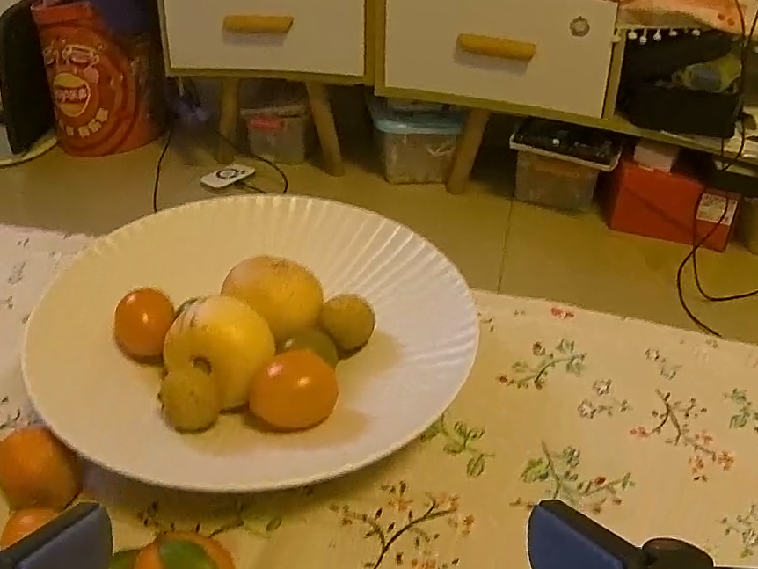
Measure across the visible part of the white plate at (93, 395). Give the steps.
Real size ≈ 20.6 cm
Edge pixels: (23, 354), (477, 335)
Size in pixels = √((477 - 23)² + (354 - 335)²) = 454 px
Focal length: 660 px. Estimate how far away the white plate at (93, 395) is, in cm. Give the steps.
Depth = focal length · real size / size in pixels = 660 · 20.6 / 454 = 29.9 cm
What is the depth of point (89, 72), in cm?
118.8
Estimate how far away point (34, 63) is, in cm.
121.0
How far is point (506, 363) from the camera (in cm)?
32.5
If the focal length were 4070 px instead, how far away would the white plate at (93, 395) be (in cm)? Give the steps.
Depth = focal length · real size / size in pixels = 4070 · 20.6 / 454 = 184.7 cm
